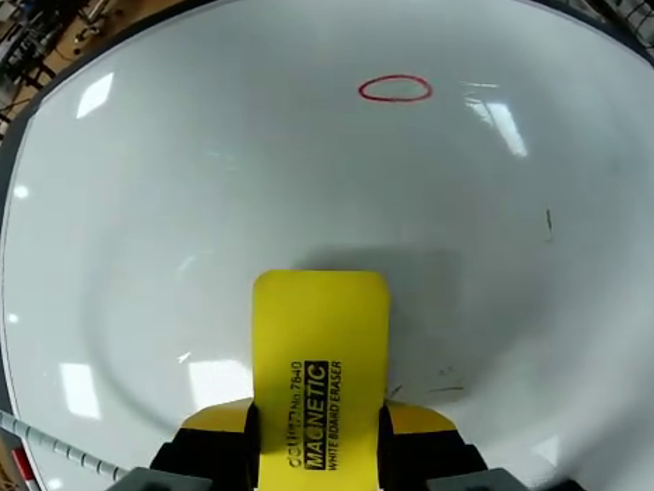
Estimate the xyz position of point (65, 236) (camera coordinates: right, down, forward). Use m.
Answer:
(-0.187, -0.013, 0.150)

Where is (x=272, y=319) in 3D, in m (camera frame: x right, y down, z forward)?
(-0.017, 0.023, 0.091)

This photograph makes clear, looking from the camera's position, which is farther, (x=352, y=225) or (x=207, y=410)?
(x=352, y=225)

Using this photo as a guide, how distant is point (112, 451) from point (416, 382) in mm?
194

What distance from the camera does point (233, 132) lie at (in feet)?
0.494

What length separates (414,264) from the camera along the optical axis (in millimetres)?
129

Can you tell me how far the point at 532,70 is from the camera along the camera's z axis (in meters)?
0.150

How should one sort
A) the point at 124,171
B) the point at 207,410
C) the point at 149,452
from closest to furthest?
1. the point at 207,410
2. the point at 149,452
3. the point at 124,171

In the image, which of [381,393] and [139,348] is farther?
[139,348]

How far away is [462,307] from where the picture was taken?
12.4 cm

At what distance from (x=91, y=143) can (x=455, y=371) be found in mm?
280

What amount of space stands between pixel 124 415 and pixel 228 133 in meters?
0.177

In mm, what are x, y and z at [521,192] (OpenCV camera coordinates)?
(104, -31, 132)

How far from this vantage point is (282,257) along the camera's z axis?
134 millimetres

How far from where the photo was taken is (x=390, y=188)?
0.137m

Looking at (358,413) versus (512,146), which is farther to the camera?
(512,146)

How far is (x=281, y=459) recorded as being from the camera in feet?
0.264

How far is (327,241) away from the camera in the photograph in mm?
134

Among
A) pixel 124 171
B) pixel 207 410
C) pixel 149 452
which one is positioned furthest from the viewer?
pixel 124 171

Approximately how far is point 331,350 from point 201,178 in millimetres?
113

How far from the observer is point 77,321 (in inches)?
5.40

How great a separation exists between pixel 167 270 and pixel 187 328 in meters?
0.033

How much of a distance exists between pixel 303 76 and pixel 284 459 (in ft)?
0.619
